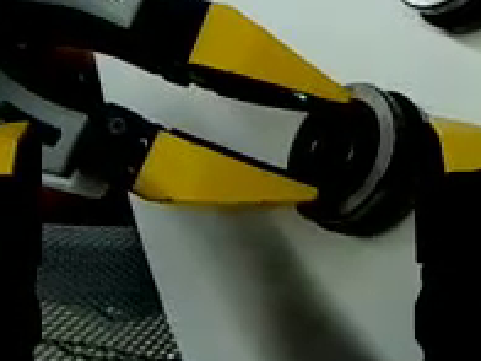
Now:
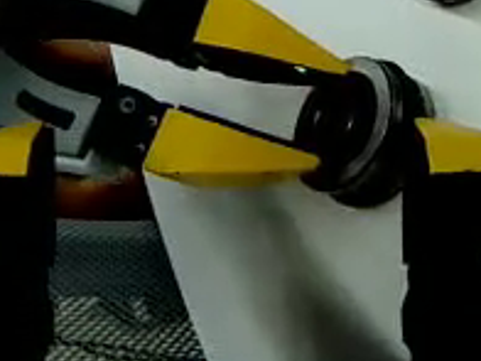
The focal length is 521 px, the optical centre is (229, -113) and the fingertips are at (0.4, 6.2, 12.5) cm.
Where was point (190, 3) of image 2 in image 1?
[185, 20]
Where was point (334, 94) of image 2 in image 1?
[334, 122]
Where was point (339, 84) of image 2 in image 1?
[340, 112]
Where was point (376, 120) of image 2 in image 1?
[378, 152]
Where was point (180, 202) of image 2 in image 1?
[164, 215]
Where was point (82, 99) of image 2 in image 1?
[68, 115]
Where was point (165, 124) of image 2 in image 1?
[156, 147]
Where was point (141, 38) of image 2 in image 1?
[130, 50]
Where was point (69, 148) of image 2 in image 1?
[54, 166]
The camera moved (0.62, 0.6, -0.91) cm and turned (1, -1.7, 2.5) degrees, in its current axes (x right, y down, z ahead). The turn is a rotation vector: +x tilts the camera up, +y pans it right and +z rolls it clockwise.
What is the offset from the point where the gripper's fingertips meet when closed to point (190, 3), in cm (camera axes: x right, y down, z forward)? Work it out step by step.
Same point in image 1: (185, 20)
Lens distortion: small
With the camera's turn undone = (185, 20) rotated by (-1, 1.7, -2.5) degrees = (206, 31)
Parallax in y = 31 - 3 = 28 px
Pixels from centre = 31 - (-113) = 144 px
Depth = (focal length * move down - pixels from centre * move ahead) / parallax = (521 * 0.6 - 144 * (-0.91)) / 28 = (312.6 - (-131.04)) / 28 = 443.64 / 28 = 15.8 cm
Right of the camera = (x - centre x) * depth / focal length = (190 - 229) * 15.8 / 521 = -1.2 cm
Down from the camera = (y - centre y) * depth / focal length = (3 - (-113)) * 15.8 / 521 = 3.5 cm
From the fingertips = (right, down, depth) - fingertips = (-1.2, 3.5, 15.8) - (0.4, 6.2, 12.5) = (-1.6, -2.7, 3.3) cm
Would closing now pinch that exact spot? no
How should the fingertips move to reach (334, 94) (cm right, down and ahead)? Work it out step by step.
Same point in image 1: (334, 122)
Lens distortion: too large to triangulate
Depth ≈ 13.6 cm
Right of the camera ≈ 3.0 cm
Down from the camera ≈ 5.8 cm
From the fingertips = (right, down, depth) - fingertips = (3.0, 5.8, 13.6) - (0.4, 6.2, 12.5) = (2.6, -0.4, 1.1) cm
Would closing now pinch that exact spot? maybe
